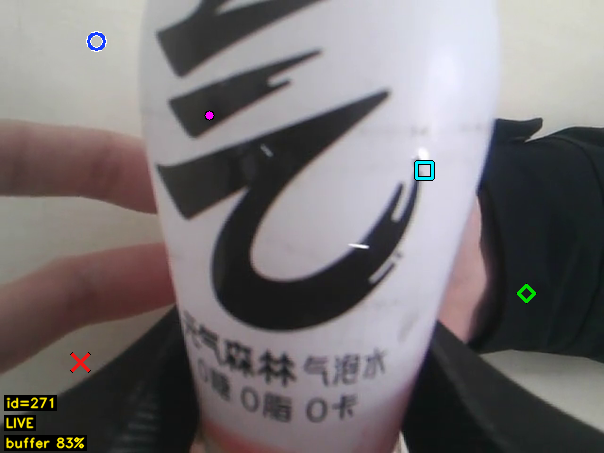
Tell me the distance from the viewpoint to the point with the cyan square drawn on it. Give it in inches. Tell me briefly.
About 2.4 inches from the camera.

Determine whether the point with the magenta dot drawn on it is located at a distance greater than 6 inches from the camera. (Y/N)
N

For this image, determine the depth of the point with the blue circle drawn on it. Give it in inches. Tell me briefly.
Estimated at 7.5 inches.

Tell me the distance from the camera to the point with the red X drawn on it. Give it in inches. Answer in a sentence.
The point with the red X drawn on it sits about 6.4 inches away.

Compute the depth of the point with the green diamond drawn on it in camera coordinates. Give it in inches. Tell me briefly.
Maybe 6.9 inches.

